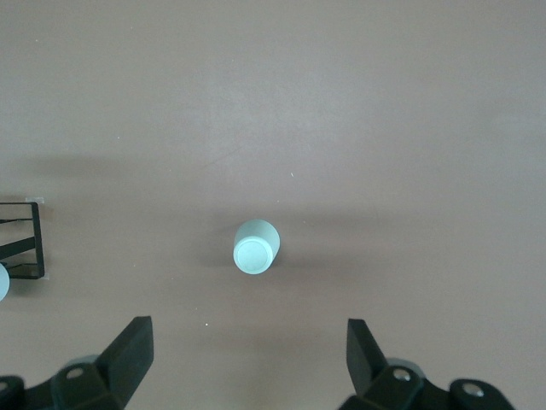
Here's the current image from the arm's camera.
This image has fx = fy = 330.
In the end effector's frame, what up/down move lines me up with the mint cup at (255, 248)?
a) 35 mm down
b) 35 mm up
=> a)
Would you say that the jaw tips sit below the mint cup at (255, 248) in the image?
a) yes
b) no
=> a)
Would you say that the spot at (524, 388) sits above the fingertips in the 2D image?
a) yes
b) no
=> b)
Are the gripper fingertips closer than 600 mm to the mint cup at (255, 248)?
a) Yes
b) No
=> a)
